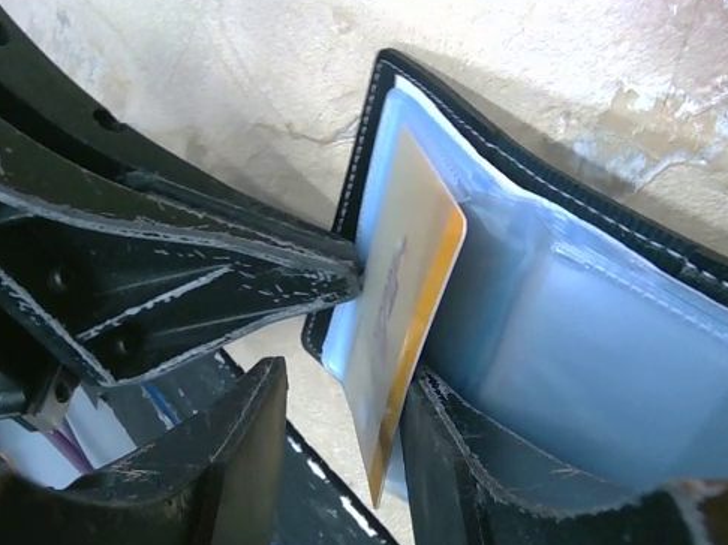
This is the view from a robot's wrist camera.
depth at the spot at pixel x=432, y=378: 124 mm
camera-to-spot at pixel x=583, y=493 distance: 69 mm
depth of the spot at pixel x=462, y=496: 70 mm
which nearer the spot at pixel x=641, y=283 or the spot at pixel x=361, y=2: the spot at pixel x=641, y=283
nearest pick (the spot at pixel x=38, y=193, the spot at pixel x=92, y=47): the spot at pixel x=38, y=193
